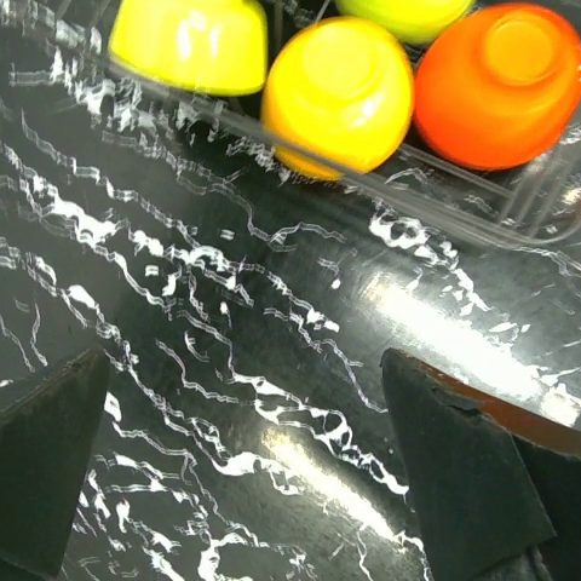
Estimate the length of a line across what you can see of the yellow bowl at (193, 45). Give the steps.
Actual size ≈ 10.7 cm
Edge pixels: (109, 47), (266, 47)
Size in the image = 266 - 109 = 157 px
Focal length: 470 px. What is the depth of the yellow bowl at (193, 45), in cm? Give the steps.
Distance = focal length · actual size / size in the image = 470 · 10.7 / 157 = 32.0 cm
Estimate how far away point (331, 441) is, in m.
0.357
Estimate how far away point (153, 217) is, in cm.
39.5
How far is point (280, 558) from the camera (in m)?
0.354
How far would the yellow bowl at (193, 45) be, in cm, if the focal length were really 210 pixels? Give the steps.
Distance = focal length · actual size / size in the image = 210 · 10.7 / 157 = 14.3 cm
